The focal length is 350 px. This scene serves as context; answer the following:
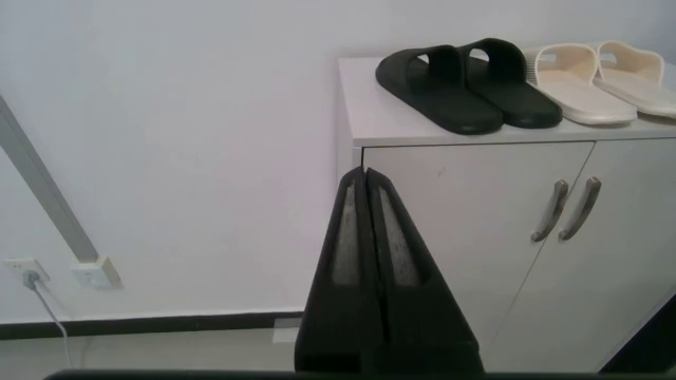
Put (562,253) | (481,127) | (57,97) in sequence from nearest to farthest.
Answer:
(481,127) → (562,253) → (57,97)

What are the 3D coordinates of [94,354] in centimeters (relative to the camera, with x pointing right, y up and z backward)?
(-54.9, -36.6, -78.2)

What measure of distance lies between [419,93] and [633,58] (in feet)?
0.839

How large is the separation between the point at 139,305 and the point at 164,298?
0.063m

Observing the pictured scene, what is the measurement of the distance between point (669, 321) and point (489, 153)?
0.459 m

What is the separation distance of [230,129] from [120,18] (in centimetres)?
19.6

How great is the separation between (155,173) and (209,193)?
0.299 feet

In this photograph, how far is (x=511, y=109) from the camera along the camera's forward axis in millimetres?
309

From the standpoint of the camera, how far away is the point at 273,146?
0.560 m

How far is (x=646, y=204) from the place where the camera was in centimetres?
36.6

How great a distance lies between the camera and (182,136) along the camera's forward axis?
0.540 m

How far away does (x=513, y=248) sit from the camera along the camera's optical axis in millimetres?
390

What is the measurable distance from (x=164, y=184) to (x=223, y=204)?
10.3cm

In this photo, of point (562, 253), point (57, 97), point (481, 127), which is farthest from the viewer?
point (57, 97)

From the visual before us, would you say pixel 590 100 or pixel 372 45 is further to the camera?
pixel 372 45

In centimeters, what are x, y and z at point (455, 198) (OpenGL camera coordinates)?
(11.8, -0.4, -33.5)

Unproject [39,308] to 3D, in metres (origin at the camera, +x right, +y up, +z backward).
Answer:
(-0.649, -0.252, -0.753)

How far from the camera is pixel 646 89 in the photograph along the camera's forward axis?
34.4 centimetres

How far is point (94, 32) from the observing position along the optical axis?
1.473 ft

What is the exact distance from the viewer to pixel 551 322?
0.501 meters

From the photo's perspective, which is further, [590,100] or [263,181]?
[263,181]

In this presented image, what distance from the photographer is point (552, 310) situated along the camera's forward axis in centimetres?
48.1
